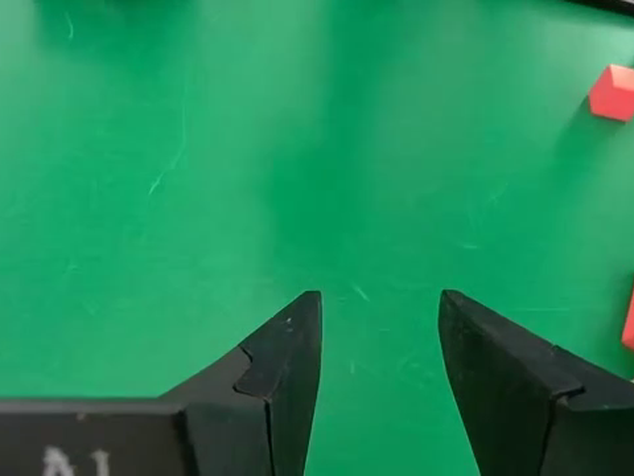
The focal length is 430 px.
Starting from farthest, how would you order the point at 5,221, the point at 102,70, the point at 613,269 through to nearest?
1. the point at 102,70
2. the point at 613,269
3. the point at 5,221

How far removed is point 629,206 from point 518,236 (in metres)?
0.100

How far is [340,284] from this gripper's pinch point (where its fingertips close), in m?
0.129

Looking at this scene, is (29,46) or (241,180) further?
(29,46)

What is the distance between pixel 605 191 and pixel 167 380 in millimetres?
313

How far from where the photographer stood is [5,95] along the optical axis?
0.936ft

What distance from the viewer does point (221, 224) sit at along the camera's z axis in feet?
0.824

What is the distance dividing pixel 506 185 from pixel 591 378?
256 millimetres

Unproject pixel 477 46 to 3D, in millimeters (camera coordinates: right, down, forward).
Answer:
(145, -172, 378)

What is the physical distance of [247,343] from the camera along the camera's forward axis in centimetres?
7.6

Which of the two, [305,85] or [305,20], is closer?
[305,85]

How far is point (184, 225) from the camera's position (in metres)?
0.248

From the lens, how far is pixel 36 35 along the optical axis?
0.319 meters

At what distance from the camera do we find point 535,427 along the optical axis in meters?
0.060

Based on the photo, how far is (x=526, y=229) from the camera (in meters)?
0.272

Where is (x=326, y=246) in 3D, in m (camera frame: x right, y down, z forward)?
(0.006, 0.005, 0.250)

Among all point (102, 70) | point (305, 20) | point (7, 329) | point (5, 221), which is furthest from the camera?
point (305, 20)

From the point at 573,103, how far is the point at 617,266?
160 mm

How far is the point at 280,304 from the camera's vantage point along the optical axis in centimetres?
22.8

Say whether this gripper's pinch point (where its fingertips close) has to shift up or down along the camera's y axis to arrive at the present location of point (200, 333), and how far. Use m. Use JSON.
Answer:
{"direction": "down", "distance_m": 0.027}

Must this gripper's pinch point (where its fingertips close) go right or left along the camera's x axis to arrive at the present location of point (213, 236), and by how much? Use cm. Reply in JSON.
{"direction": "left", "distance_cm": 7.5}

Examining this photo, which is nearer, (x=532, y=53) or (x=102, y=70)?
(x=102, y=70)

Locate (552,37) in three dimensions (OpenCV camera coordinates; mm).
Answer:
(229, -194, 401)

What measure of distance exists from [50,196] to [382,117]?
21.9 centimetres

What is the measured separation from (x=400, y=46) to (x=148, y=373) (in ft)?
1.036

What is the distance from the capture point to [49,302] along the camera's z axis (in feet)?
0.711

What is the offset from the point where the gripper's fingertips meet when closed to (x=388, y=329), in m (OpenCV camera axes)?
(0.022, 0.029, 0.118)
